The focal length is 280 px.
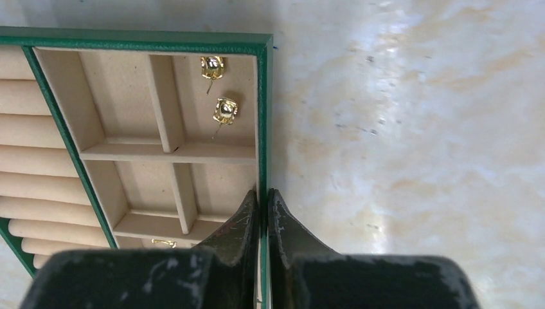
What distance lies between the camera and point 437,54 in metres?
0.15

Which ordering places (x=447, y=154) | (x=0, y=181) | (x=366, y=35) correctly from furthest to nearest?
(x=0, y=181) → (x=447, y=154) → (x=366, y=35)

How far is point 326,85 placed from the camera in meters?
0.16

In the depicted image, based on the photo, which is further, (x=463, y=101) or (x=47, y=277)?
(x=463, y=101)

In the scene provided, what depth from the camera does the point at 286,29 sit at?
5.89 inches

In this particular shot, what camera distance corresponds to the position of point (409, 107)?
0.16 m

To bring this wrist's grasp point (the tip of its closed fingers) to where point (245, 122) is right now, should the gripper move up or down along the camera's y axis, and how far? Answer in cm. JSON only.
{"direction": "up", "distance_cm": 4.0}

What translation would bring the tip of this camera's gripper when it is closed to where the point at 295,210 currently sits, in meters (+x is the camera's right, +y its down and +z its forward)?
(0.021, 0.020, 0.056)

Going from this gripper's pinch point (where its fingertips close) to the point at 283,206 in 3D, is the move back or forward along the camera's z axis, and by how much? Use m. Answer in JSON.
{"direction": "back", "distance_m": 0.036}

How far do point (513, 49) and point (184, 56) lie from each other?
173mm

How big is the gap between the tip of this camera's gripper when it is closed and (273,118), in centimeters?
5.1

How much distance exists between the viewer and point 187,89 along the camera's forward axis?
0.16 meters

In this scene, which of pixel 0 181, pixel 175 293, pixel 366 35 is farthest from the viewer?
pixel 0 181

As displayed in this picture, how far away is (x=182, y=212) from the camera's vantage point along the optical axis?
0.600 ft

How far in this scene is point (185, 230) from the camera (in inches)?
7.46

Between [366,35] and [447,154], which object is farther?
[447,154]

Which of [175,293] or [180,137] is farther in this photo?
[180,137]

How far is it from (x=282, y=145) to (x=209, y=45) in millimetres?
78

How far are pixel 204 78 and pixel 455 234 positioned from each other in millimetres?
202

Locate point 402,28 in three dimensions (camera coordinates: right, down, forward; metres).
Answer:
(0.067, -0.066, 0.143)

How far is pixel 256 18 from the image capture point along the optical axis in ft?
0.49

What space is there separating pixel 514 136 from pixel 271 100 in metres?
0.14

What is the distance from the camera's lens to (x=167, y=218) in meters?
0.20

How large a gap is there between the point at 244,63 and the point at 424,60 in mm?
97

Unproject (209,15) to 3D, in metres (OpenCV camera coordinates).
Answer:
(-0.035, -0.077, 0.151)

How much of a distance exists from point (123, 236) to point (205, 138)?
0.10m

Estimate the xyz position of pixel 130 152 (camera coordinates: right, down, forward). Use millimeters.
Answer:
(-86, -2, 167)
